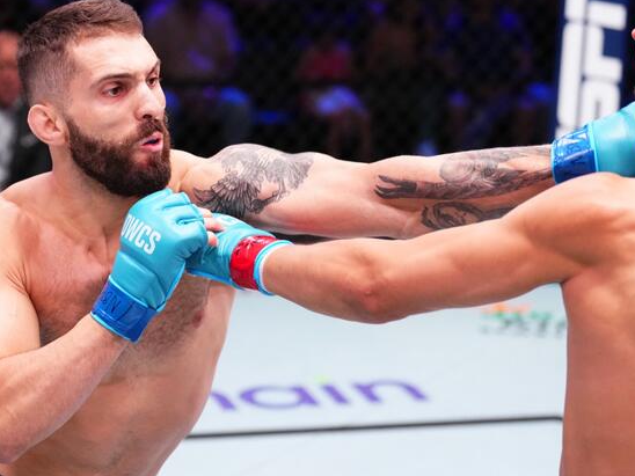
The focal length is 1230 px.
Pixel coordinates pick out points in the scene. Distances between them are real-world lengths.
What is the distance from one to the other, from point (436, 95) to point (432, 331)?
1.76 meters

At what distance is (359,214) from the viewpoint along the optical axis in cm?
234

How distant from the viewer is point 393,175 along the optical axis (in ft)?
7.68

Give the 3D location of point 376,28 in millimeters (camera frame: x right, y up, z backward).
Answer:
(288, 1032, -6044)

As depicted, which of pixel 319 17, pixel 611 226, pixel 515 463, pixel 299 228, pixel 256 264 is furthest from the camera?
pixel 319 17

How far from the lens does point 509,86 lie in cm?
631

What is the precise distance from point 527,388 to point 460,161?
6.36 feet

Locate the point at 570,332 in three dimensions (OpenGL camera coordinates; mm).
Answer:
(328, -123, -1581)

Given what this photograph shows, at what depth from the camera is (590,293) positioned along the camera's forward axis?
5.03 feet

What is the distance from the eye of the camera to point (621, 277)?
1504mm

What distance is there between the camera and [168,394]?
222 centimetres

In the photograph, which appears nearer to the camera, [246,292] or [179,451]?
[179,451]

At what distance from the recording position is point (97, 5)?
7.13 ft

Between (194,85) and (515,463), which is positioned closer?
(515,463)

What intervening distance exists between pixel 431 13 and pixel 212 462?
350cm

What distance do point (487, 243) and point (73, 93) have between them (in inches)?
34.8

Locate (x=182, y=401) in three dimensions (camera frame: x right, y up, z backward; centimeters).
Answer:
(-25, -30, -225)

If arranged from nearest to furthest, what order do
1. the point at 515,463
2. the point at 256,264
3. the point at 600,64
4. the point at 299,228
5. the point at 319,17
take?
the point at 256,264 → the point at 299,228 → the point at 515,463 → the point at 600,64 → the point at 319,17

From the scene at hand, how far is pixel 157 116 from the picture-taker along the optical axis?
2132mm

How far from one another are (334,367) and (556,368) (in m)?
0.79

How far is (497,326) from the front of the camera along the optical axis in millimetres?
4892

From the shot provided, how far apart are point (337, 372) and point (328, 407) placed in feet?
1.13

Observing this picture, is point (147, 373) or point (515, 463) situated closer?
point (147, 373)
